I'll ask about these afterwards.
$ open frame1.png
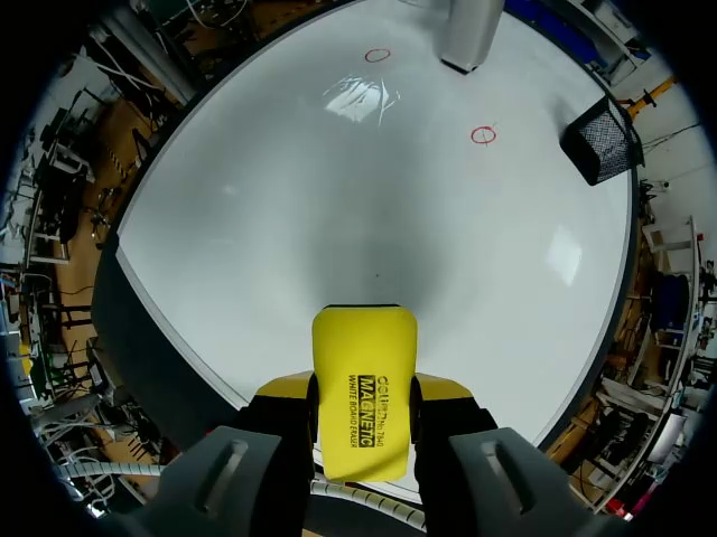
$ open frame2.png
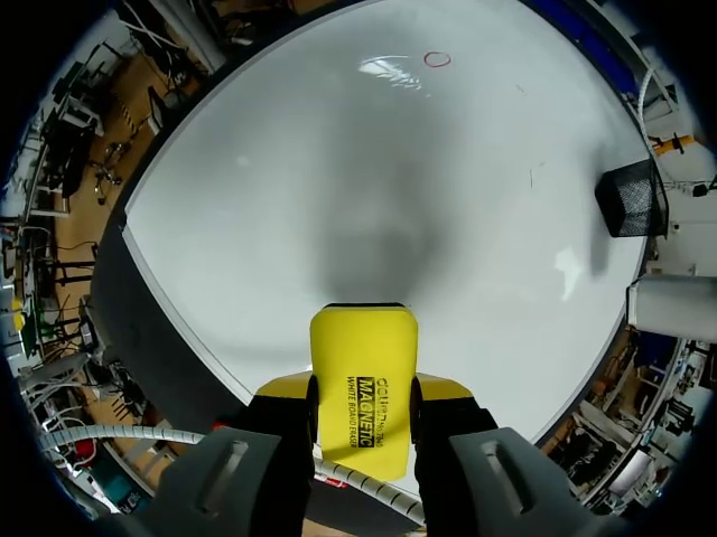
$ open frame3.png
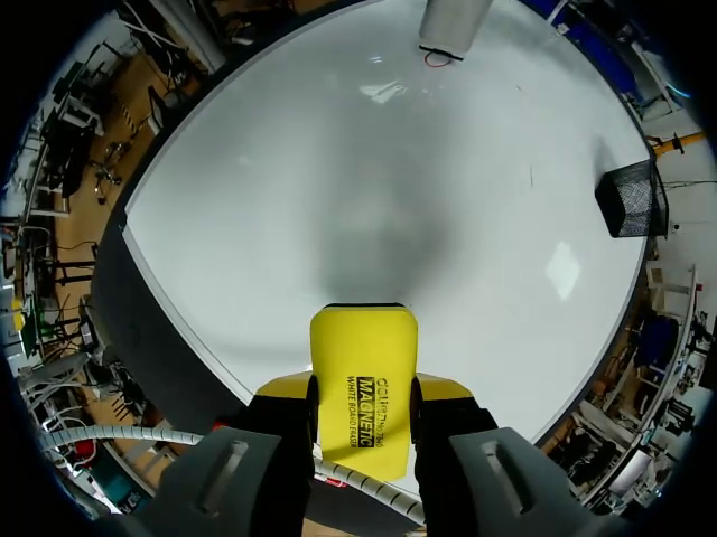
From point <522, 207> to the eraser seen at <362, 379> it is 0.20 m.
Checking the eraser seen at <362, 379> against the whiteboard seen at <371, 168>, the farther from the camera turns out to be the whiteboard.
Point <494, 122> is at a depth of 0.17 m.
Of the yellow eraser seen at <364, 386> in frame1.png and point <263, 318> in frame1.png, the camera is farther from point <263, 318> in frame1.png.
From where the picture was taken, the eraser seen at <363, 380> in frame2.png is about 0.09 m away.
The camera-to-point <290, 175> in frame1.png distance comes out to 0.18 m.
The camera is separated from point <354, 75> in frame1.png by 0.18 m.
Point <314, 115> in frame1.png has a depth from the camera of 0.18 m.
